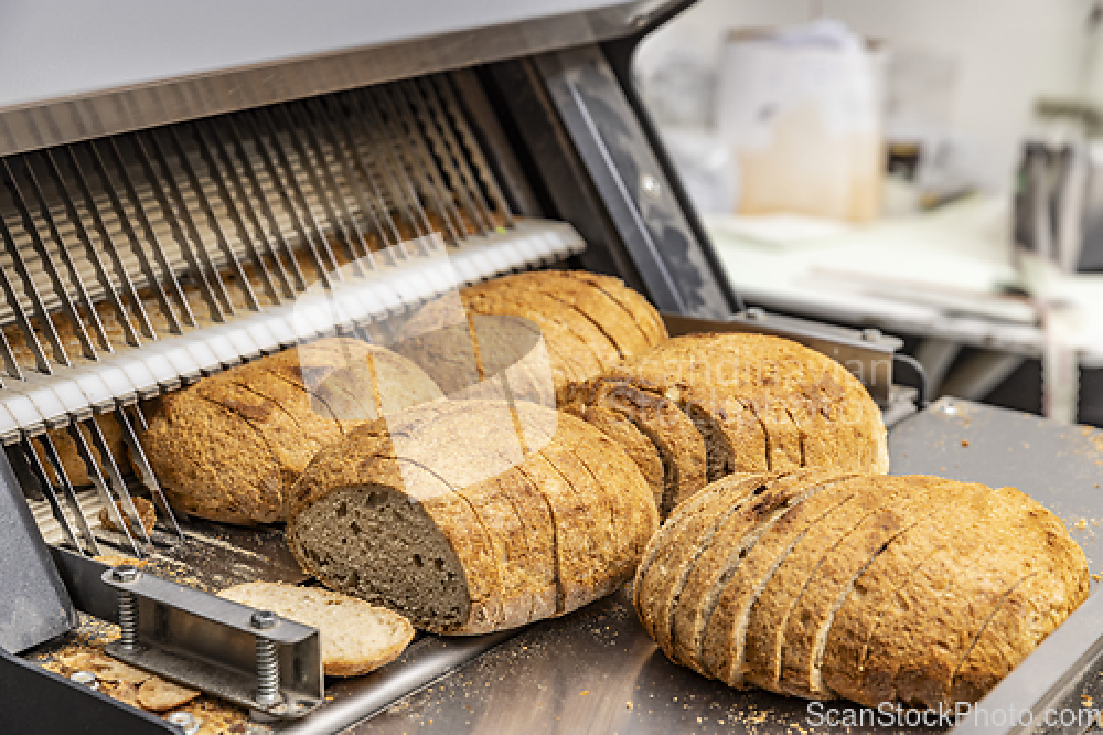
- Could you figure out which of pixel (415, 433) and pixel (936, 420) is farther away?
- Pixel (936, 420)
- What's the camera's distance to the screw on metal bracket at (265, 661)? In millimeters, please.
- 911 mm
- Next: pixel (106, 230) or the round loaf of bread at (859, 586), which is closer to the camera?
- The round loaf of bread at (859, 586)
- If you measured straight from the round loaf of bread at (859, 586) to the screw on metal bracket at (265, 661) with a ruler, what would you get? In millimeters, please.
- 325 mm
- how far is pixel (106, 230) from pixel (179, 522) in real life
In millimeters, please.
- 208 mm
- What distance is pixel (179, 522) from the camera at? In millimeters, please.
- 1151 mm
